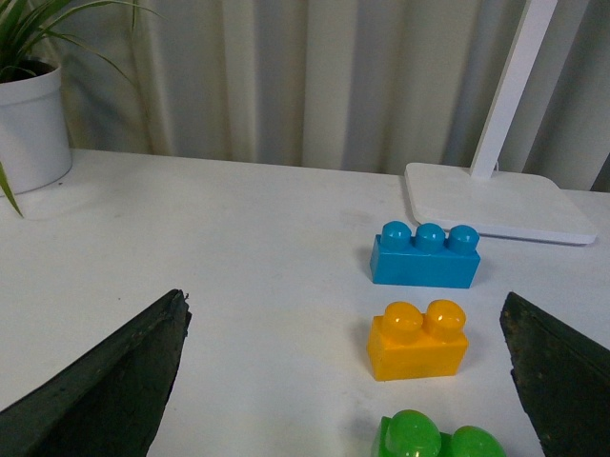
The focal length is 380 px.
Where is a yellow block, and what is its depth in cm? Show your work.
Location: (417, 339)
Opposite edges: (367, 343), (465, 335)
Apparent span = √((465 − 367)² + (343 − 335)²) = 98 px
True span ≈ 7.1 cm
Depth = focal length × true span ÷ apparent span = 380 × 7.1 ÷ 98 = 27.5 cm
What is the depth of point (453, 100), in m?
0.562
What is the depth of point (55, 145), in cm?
48.5
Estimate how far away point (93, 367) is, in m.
0.069
